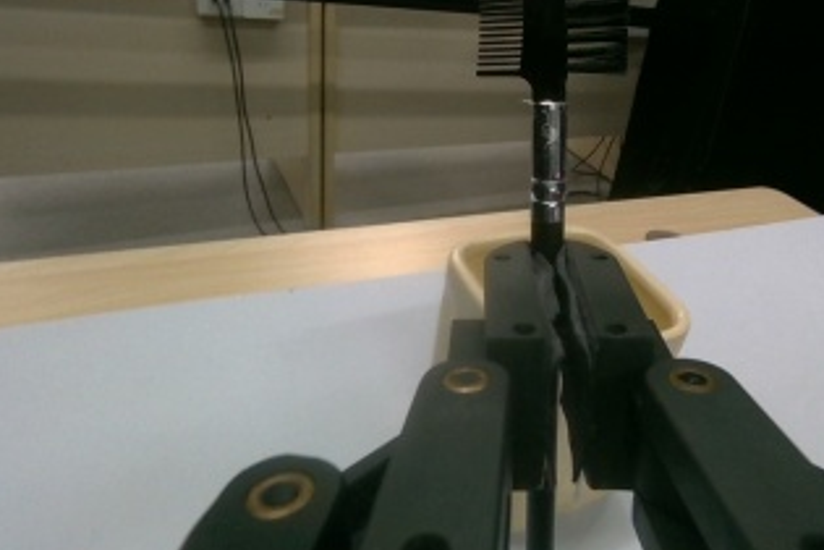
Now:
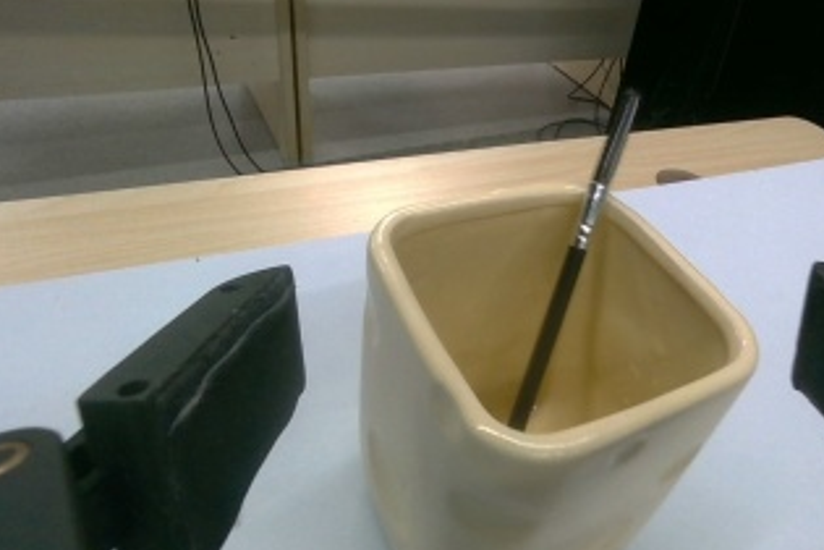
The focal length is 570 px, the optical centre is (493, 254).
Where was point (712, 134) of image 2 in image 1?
[693, 201]
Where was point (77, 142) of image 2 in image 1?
[119, 210]
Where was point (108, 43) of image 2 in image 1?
[161, 123]
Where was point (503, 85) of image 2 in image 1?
[511, 159]
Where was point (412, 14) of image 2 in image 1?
[429, 97]
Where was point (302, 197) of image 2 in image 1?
[360, 248]
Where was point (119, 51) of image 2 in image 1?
[169, 129]
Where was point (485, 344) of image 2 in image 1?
hidden
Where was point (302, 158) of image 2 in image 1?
[324, 224]
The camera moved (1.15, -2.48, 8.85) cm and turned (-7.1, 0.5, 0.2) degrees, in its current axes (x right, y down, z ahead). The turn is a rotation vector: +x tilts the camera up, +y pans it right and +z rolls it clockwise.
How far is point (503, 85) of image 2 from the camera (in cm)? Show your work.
Match in image 1: (511, 159)
Lens distortion: small
Corrected for the turn = (511, 159) rotated by (7.1, -0.5, -0.2) degrees = (506, 84)
Disparity in x = 506 - 503 = 3 px, too small to triangulate
Estimated depth ≈ 179.4 cm
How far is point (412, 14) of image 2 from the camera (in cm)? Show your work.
Match in image 1: (429, 97)
Lens distortion: small
Corrected for the turn = (429, 97) rotated by (7.1, -0.5, -0.2) degrees = (420, 18)
Disparity in x = 420 - 412 = 8 px, too small to triangulate
Estimated depth ≈ 139.5 cm
